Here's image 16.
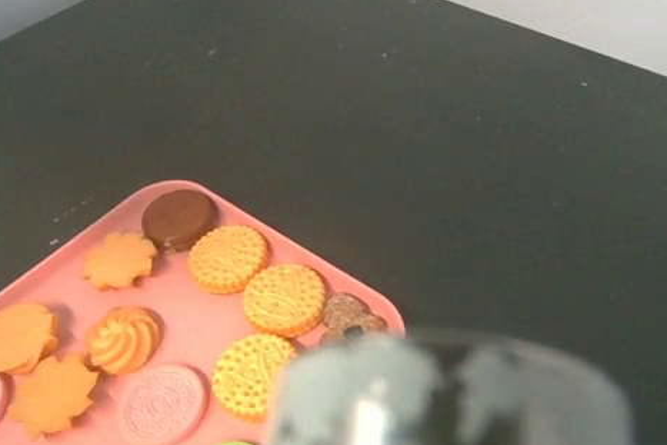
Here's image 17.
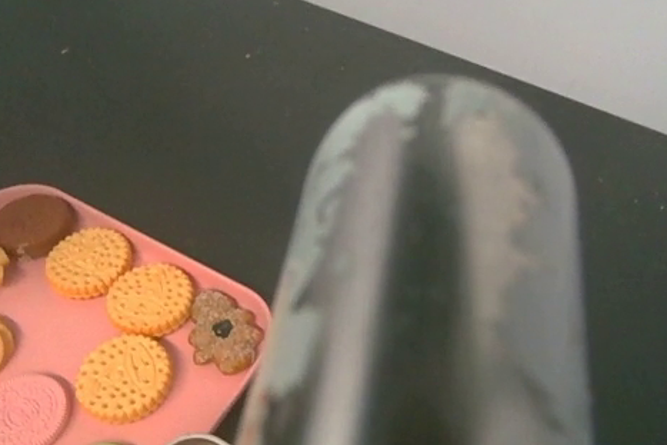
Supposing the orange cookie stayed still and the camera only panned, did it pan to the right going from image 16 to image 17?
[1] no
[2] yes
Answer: 2
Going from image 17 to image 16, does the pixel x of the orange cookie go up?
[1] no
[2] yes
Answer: 2
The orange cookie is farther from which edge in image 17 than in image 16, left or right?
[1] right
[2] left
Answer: 1
